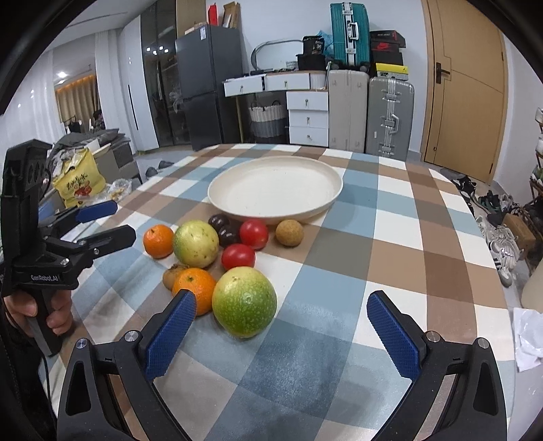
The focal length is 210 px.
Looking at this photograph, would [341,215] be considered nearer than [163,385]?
No

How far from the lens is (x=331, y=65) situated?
5.180 ft

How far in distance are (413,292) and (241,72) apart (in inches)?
127.32

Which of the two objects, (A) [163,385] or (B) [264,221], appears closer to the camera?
(A) [163,385]

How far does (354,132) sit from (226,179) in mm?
1963

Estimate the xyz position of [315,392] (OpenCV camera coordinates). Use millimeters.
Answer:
(23, 107, 111)

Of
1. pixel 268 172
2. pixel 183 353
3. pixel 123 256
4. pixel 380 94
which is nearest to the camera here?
pixel 183 353

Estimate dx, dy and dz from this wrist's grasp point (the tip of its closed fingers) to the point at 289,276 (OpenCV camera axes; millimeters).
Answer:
(7, 3, 66)

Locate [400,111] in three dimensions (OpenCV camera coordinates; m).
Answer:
(1.119, -1.158, 1.467)

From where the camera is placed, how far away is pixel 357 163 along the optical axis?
40.7cm

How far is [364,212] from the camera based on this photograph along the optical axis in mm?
266

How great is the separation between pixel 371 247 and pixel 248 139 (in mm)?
2657

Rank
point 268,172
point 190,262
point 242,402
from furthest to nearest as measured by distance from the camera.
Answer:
1. point 268,172
2. point 190,262
3. point 242,402

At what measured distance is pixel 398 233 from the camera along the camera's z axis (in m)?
0.23

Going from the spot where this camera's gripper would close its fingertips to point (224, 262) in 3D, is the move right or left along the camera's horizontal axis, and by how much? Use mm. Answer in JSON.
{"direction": "left", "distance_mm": 55}

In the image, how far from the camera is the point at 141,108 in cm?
255.8

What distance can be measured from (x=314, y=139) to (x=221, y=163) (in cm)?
185.2

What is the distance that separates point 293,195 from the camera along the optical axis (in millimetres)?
308

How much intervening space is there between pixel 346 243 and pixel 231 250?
123 mm

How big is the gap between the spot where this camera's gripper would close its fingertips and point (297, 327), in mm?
45

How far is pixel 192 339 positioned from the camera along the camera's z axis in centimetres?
14.6

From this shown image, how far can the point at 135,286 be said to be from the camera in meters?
0.19

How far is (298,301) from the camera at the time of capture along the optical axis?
173mm

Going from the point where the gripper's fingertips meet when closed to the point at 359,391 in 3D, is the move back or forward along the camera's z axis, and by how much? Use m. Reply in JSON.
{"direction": "back", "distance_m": 0.023}

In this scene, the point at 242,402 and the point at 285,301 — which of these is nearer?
the point at 242,402

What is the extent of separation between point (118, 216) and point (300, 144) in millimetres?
2098

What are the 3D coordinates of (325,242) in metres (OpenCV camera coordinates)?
(0.048, 0.008, 0.227)
